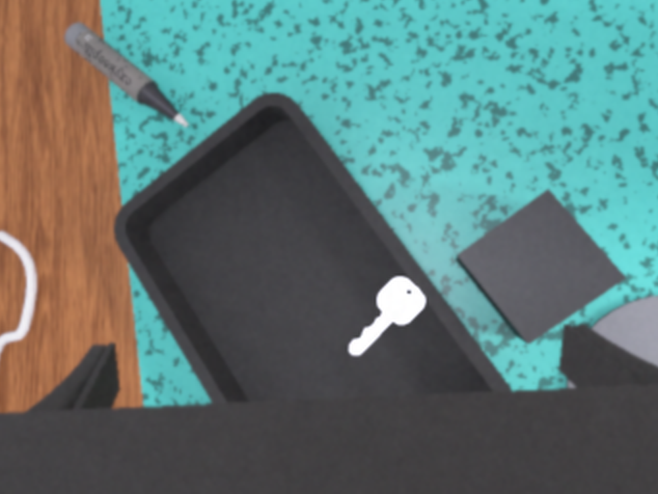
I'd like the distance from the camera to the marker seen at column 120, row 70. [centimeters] The marker seen at column 120, row 70 sits about 35 centimetres away.
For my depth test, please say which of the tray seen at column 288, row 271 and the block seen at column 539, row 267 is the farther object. The tray is further away.
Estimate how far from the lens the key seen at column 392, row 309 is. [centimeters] I'd estimate 32 centimetres.
